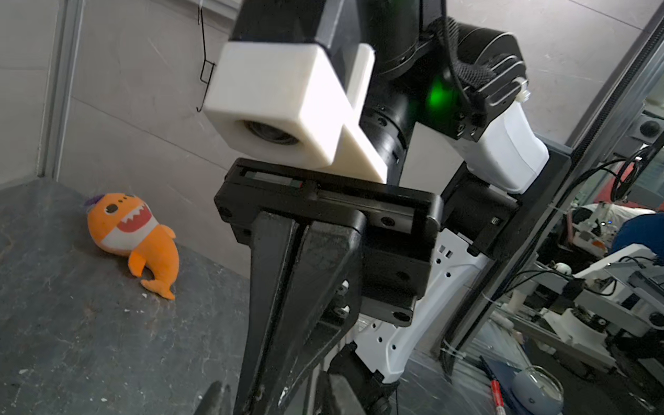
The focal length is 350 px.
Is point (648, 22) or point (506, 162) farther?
point (648, 22)

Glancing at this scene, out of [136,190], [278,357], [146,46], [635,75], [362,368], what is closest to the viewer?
[278,357]

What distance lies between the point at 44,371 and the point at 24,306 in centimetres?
11.4

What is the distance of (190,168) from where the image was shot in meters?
0.767

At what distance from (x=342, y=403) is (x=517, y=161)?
1.155ft

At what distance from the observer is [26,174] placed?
709 mm

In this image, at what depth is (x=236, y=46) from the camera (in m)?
0.088

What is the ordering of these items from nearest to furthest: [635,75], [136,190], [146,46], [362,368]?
[362,368], [635,75], [146,46], [136,190]

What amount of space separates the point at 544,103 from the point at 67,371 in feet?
2.814

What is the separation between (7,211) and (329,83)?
31.18 inches

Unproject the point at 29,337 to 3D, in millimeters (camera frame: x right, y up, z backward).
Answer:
(-413, -167, -423)

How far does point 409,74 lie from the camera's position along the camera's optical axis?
0.709 ft

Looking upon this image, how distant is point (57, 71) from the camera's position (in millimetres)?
679

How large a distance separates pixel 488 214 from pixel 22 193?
846 mm

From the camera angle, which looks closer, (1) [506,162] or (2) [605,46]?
(1) [506,162]

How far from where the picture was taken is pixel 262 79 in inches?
3.38

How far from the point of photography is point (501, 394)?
837 millimetres

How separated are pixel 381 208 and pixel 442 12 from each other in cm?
11.8

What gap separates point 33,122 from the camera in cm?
67.7

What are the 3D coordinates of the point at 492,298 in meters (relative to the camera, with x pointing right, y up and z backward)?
(0.317, -0.173, -0.785)

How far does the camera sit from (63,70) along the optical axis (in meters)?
0.686

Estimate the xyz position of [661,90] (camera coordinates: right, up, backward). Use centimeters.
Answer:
(52.0, 17.8, -65.5)

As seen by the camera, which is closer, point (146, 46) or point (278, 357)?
point (278, 357)
